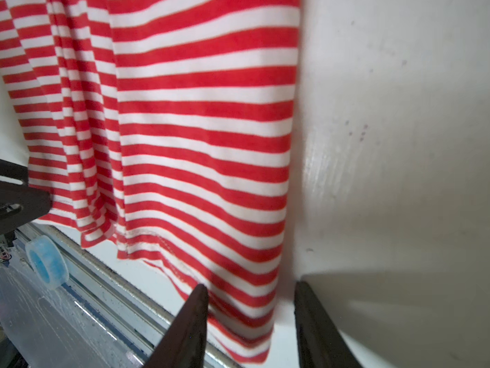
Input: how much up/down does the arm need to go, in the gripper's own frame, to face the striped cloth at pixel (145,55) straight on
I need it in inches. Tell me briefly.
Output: 3.3 in up in the wrist view.
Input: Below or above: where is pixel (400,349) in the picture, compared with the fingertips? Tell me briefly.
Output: In the picture, pixel (400,349) is below the fingertips.
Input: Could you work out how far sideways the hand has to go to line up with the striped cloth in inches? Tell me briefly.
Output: 1.6 in left, approximately.
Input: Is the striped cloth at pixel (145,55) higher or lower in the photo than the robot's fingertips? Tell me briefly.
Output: In the photo, the striped cloth at pixel (145,55) appears higher than the robot's fingertips.
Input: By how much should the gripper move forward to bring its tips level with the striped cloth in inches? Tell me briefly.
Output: Close to 1.4 in.
